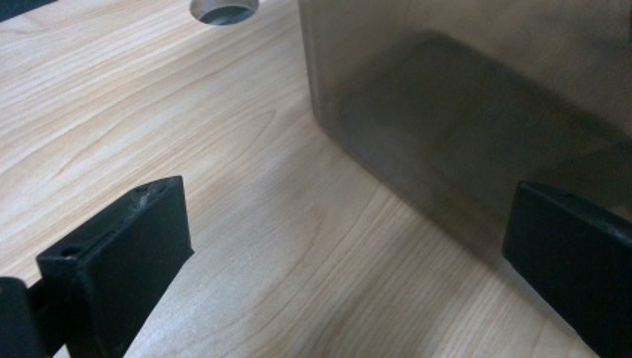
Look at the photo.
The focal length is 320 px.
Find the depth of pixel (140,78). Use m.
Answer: That's 0.198 m.
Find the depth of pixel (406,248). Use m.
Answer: That's 0.148 m.
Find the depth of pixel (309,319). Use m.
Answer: That's 0.132 m.
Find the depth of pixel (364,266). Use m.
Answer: That's 0.143 m.
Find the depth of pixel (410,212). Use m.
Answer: That's 0.156 m.
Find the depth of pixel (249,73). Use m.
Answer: That's 0.202 m.
